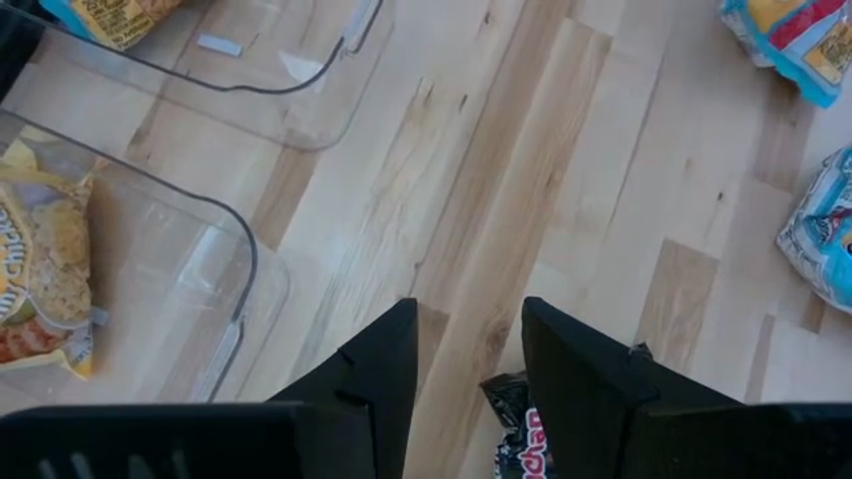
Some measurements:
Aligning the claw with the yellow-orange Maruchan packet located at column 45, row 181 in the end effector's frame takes 9.9in left and 0.1in up.
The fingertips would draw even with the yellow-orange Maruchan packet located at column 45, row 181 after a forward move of 6.5in.
